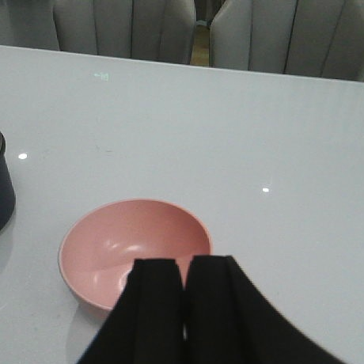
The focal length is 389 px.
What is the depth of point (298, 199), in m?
0.50
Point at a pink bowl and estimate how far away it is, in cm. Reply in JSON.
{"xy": [123, 238], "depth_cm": 39.5}
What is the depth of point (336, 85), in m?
0.80
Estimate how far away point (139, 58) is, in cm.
138.9
